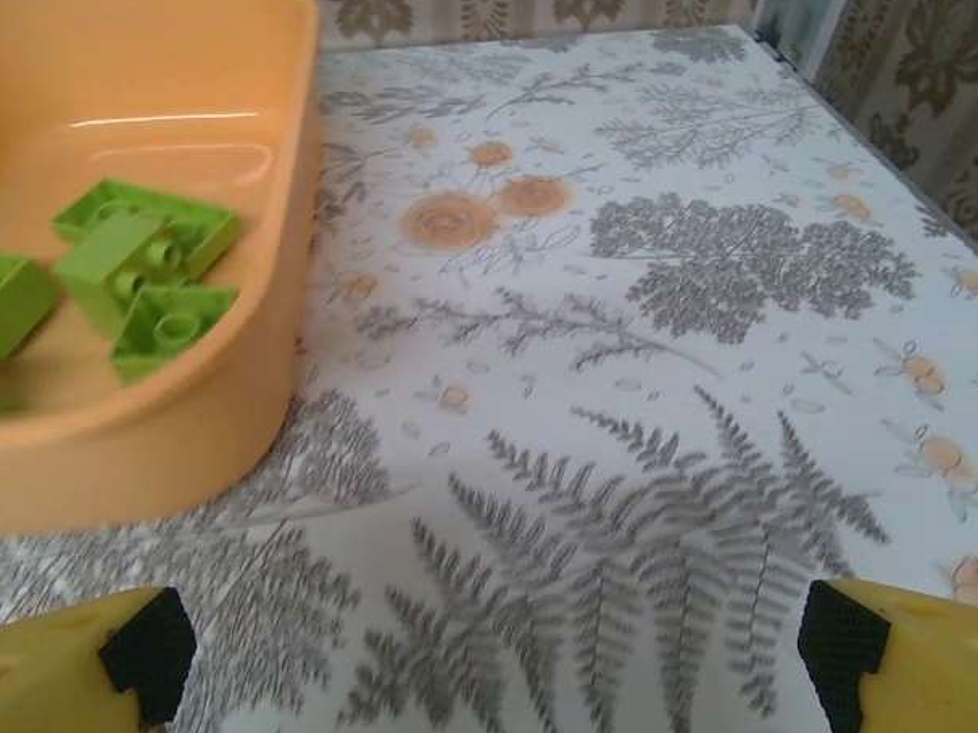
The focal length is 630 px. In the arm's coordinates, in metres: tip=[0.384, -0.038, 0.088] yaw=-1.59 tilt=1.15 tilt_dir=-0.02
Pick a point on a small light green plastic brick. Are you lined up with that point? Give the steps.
Small light green plastic brick: pixel (169, 318)
Spot straight below the gripper: (497, 726)
Gap right in the picture ≈ -0.100 m
Gap up in the picture ≈ 0.110 m
Picture right, in the arm's axes = (cos(yaw), sin(yaw)) = (cos(-1.59), sin(-1.59)) = (-0.019, -1.000)
Picture up, in the arm's axes = (-sin(yaw), cos(yaw)) = (1.000, -0.019)
Move = gap right × picture right + gap up × picture up = -0.100 × (-0.019, -1.000) + 0.110 × (1.000, -0.019) = (0.112, 0.098) m
New position = tip + move = (0.384, -0.038) + (0.112, 0.098) = (0.496, 0.060) m
Length of the move = √(0.112² + 0.098²) = 0.149 m
Lined up (within 0.02 m)? 0.149 ≥ 0.02, so no
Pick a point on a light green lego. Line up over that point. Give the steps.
Light green lego: pixel (129, 253)
Spot straight below the gripper: (497, 726)
Gap right in the picture ≈ -0.117 m
Gap up in the picture ≈ 0.131 m
Picture right, in the arm's axes = (cos(yaw), sin(yaw)) = (cos(-1.59), sin(-1.59)) = (-0.019, -1.000)
Picture up, in the arm's axes = (-sin(yaw), cos(yaw)) = (1.000, -0.019)
Move = gap right × picture right + gap up × picture up = -0.117 × (-0.019, -1.000) + 0.131 × (1.000, -0.019) = (0.133, 0.115) m
New position = tip + move = (0.384, -0.038) + (0.133, 0.115) = (0.517, 0.077) m
Length of the move = √(0.133² + 0.115²) = 0.176 m
Lined up to begin with (within 0.02 m)? 0.176 ≥ 0.02, so no
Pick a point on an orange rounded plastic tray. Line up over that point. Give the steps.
Orange rounded plastic tray: pixel (176, 92)
Spot straight below the gripper: (497, 726)
Gap right in the picture ≈ -0.147 m
Gap up in the picture ≈ 0.264 m
Picture right, in the arm's axes = (cos(yaw), sin(yaw)) = (cos(-1.59), sin(-1.59)) = (-0.019, -1.000)
Picture up, in the arm's axes = (-sin(yaw), cos(yaw)) = (1.000, -0.019)
Move = gap right × picture right + gap up × picture up = -0.147 × (-0.019, -1.000) + 0.264 × (1.000, -0.019) = (0.267, 0.142) m
New position = tip + move = (0.384, -0.038) + (0.267, 0.142) = (0.651, 0.104) m
Length of the move = √(0.267² + 0.142²) = 0.302 m
Lined up to begin with (within 0.02 m)? 0.302 ≥ 0.02, so no
